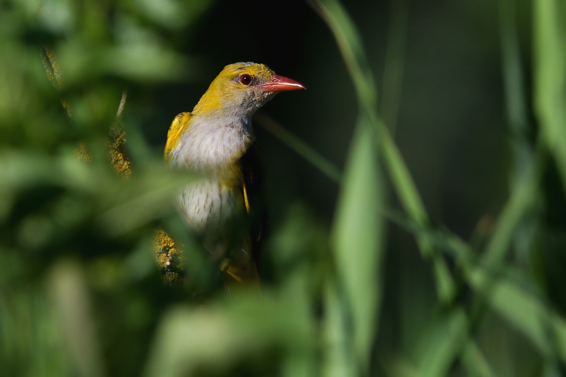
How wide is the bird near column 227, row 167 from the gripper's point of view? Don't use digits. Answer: Six centimetres.
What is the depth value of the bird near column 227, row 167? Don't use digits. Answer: Fifty-three centimetres.
